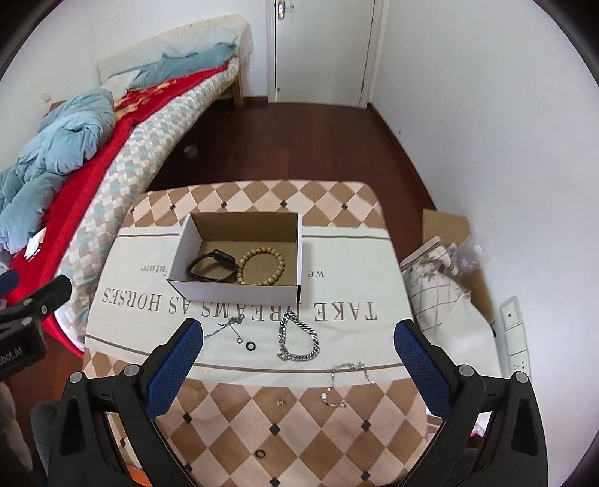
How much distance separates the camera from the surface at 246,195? 45.8 centimetres
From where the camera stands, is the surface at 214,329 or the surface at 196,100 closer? the surface at 214,329
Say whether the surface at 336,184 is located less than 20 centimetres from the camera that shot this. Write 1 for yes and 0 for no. 0
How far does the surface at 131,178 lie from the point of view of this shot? 51.4 centimetres
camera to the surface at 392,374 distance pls 27.9 centimetres
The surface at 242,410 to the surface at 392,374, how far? 21.4 centimetres
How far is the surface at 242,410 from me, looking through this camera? 24.8 centimetres
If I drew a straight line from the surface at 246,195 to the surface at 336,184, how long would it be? 19.5 centimetres
